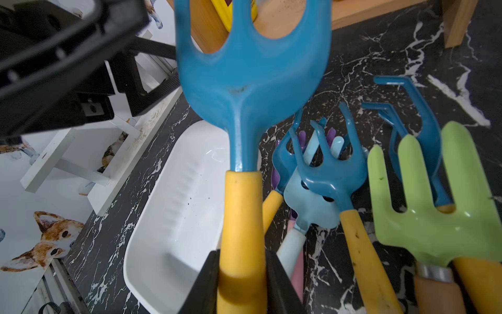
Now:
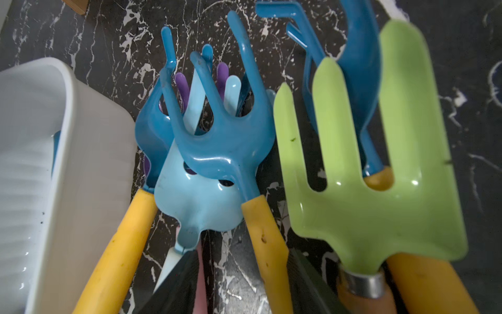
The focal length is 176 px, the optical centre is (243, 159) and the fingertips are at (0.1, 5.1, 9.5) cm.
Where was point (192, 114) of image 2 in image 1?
[308, 154]
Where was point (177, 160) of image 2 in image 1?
[297, 179]
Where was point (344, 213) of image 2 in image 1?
[420, 225]
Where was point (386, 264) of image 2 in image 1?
[453, 266]
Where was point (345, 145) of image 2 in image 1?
[421, 185]
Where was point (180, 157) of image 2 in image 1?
[299, 177]
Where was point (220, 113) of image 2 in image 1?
[328, 156]
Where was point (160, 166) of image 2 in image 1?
[286, 180]
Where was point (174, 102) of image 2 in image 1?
[298, 147]
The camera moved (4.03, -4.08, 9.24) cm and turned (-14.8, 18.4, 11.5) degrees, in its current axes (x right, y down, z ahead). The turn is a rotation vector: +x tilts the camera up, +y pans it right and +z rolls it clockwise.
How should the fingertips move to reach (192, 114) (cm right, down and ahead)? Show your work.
In image 1: (308, 154)
Lens distortion: small
Corrected for the turn = (308, 154) rotated by (14.8, -18.4, -11.5) degrees = (244, 101)
Shift in x = 244 - 192 = 52 px
Pixels from centre = 244 - 243 = 1 px
Depth = (focal length * move right - pixels from centre * move ahead) / shift = (176 * 4.03 - 1 * 9.24) / 52 = (709.28 - 9.24) / 52 = 700.04 / 52 = 13.5 cm
Right of the camera: about -3.9 cm
Down from the camera: about -3.2 cm
Offset = (right, down, depth) - fingertips = (-3.9, -3.2, 13.5) - (0.1, 5.1, 9.5) = (-4.0, -8.3, 4.0) cm
Between the fingers? no
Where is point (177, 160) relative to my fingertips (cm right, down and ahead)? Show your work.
In image 1: (297, 179)
Lens distortion: small
Corrected for the turn = (297, 179) rotated by (14.8, -18.4, -11.5) degrees = (237, 128)
Shift in x = 237 - 177 = 60 px
Pixels from centre = 237 - 243 = -6 px
Depth = (focal length * move right - pixels from centre * move ahead) / shift = (176 * 4.03 - (-6) * 9.24) / 60 = (709.28 - (-55.44)) / 60 = 764.72 / 60 = 12.7 cm
Right of the camera = (x - centre x) * depth / focal length = (177 - 243) * 12.7 / 176 = -4.8 cm
Down from the camera = (y - centre y) * depth / focal length = (160 - 159) * 12.7 / 176 = 0.1 cm
Offset = (right, down, depth) - fingertips = (-4.8, 0.1, 12.7) - (0.1, 5.1, 9.5) = (-4.9, -5.0, 3.2) cm
Between the fingers? no
